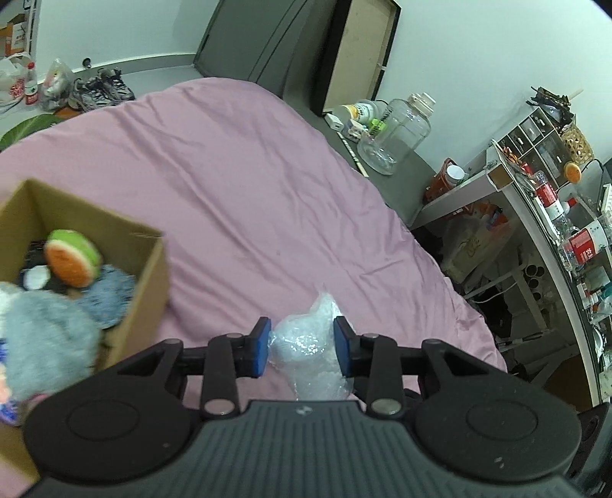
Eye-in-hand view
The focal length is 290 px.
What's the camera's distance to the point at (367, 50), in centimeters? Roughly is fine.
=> Somewhere near 69 cm.
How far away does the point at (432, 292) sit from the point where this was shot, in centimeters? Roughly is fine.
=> I'd estimate 45 cm.
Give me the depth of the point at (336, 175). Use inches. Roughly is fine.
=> 19 in from the camera.
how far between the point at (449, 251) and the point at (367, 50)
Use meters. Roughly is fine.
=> 0.68 m
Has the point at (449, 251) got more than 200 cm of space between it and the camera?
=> Nope.
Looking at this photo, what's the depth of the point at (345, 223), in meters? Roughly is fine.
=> It's about 0.44 m away.
